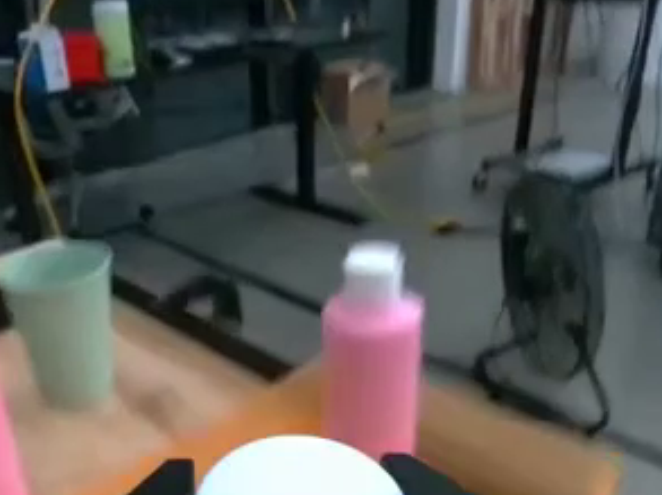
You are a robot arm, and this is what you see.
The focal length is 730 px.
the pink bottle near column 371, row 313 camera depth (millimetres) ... 364
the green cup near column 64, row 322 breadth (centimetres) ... 6.9
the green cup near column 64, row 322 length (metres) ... 0.125
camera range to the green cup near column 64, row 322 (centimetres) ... 51.6
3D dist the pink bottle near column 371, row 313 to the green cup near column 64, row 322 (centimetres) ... 24.0
